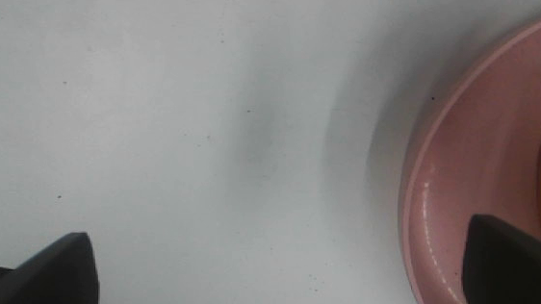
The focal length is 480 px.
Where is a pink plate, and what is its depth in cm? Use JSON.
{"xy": [444, 210], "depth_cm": 25.8}
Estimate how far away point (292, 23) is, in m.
0.240
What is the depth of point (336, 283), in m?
0.265
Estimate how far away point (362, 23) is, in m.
0.242
